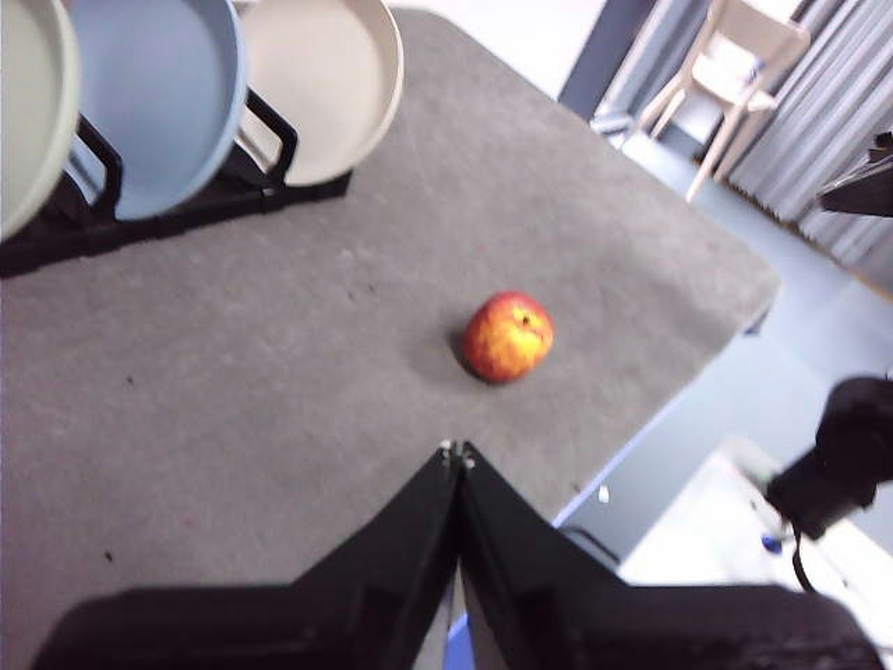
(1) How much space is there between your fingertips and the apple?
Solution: 0.381 m
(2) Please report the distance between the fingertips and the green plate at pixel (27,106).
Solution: 0.422 m
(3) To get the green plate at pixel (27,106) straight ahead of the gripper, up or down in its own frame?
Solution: up
